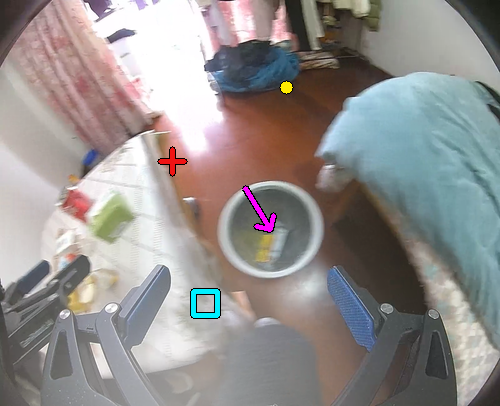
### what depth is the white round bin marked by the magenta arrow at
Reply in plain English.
It's 0.696 meters away.

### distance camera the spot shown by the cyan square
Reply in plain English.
Roughly 0.304 meters from the viewpoint.

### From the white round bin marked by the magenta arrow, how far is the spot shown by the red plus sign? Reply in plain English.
Roughly 0.680 meters in a straight line.

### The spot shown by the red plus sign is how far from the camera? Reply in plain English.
I'd estimate 0.992 meters.

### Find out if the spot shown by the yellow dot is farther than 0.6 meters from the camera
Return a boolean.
True

